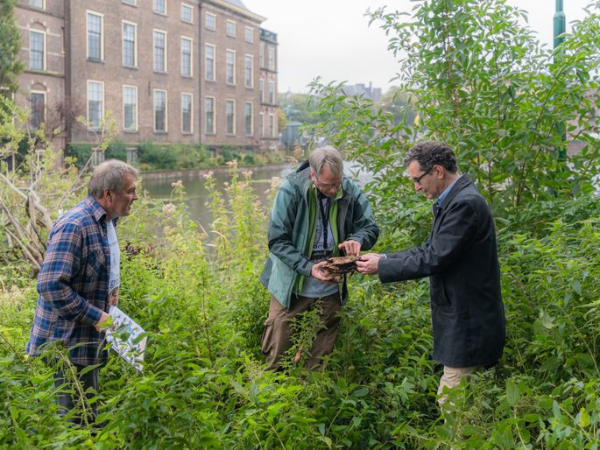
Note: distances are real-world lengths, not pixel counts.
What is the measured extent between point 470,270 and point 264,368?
1207mm

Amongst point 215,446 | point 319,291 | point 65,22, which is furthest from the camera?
point 65,22

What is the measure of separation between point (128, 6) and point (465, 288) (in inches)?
1551

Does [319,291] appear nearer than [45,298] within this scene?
No

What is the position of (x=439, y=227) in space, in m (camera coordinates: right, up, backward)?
(0.68, -0.01, -3.09)

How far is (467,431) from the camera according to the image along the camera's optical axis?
7.35ft

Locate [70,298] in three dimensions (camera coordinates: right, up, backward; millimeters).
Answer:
(-1104, -356, -3083)

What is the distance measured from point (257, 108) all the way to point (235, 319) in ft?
160

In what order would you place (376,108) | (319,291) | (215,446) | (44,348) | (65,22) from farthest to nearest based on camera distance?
1. (65,22)
2. (376,108)
3. (319,291)
4. (44,348)
5. (215,446)

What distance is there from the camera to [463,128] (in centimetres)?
450

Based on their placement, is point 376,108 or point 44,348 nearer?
point 44,348

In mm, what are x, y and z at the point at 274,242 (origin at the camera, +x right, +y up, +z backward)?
(-150, -101, -3772)

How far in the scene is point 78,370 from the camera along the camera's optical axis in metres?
3.33

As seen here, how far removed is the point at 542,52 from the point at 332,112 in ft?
5.25

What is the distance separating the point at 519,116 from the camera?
4.44m

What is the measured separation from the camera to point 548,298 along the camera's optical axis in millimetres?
3129

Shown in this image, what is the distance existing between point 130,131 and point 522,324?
118ft

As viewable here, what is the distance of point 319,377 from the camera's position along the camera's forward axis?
3.20m

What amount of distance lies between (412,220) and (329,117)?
1327mm

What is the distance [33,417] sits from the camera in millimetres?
2130

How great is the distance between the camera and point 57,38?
113 feet

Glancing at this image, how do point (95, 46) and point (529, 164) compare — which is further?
point (95, 46)

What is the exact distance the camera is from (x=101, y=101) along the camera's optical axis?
3708cm
